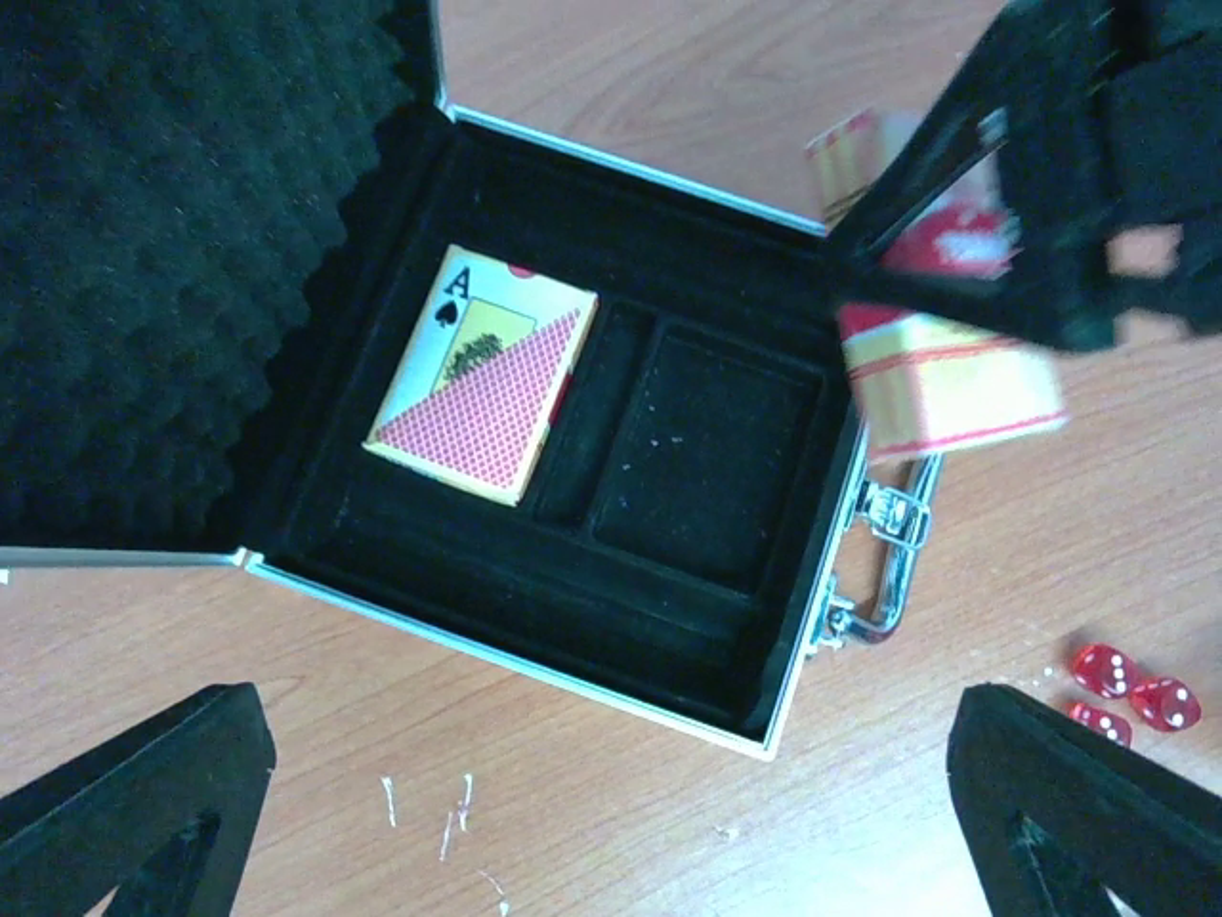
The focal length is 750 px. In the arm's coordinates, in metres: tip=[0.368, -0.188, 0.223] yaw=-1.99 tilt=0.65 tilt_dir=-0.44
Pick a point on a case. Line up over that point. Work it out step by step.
Case: at (655, 581)
Spot straight below the gripper: (600, 666)
Gap right in the picture ≈ 0.021 m
Gap up in the picture ≈ 0.030 m
Picture right, in the arm's axes = (cos(yaw), sin(yaw)) = (cos(-1.99), sin(-1.99)) = (-0.407, -0.913)
Picture up, in the arm's axes = (-sin(yaw), cos(yaw)) = (0.913, -0.407)
Move = gap right × picture right + gap up × picture up = 0.021 × (-0.407, -0.913) + 0.030 × (0.913, -0.407) = (0.019, -0.031) m
Target = tip + move = (0.368, -0.188) + (0.019, -0.031) = (0.387, -0.219) m
Length of the move = √(0.019² + (-0.031)²) = 0.036 m
Lined up to begin with (within 0.02 m)? 0.036 ≥ 0.02, so no
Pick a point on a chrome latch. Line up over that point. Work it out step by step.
Chrome latch: at (898, 514)
Spot straight below the gripper: (600, 666)
Gap right in the picture ≈ 0.116 m
Gap up in the picture ≈ 0.056 m
Picture right, in the arm's axes = (cos(yaw), sin(yaw)) = (cos(-1.99), sin(-1.99)) = (-0.407, -0.913)
Picture up, in the arm's axes = (-sin(yaw), cos(yaw)) = (0.913, -0.407)
Move = gap right × picture right + gap up × picture up = 0.116 × (-0.407, -0.913) + 0.056 × (0.913, -0.407) = (0.004, -0.129) m
Target = tip + move = (0.368, -0.188) + (0.004, -0.129) = (0.372, -0.317) m
Length of the move = √(0.004² + (-0.129)²) = 0.129 m
Lined up to begin with (within 0.02 m)? 0.129 ≥ 0.02, so no
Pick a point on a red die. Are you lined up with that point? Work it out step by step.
Red die: at (1165, 702)
Spot straight below the gripper: (600, 666)
Gap right in the picture ≈ 0.216 m
Gap up in the picture ≈ -0.015 m
Picture right, in the arm's axes = (cos(yaw), sin(yaw)) = (cos(-1.99), sin(-1.99)) = (-0.407, -0.913)
Picture up, in the arm's axes = (-sin(yaw), cos(yaw)) = (0.913, -0.407)
Move = gap right × picture right + gap up × picture up = 0.216 × (-0.407, -0.913) + (-0.015) × (0.913, -0.407) = (-0.102, -0.191) m
Target = tip + move = (0.368, -0.188) + (-0.102, -0.191) = (0.266, -0.379) m
Length of the move = √((-0.102)² + (-0.191)²) = 0.217 m
Lined up (within 0.02 m)? 0.217 ≥ 0.02, so no
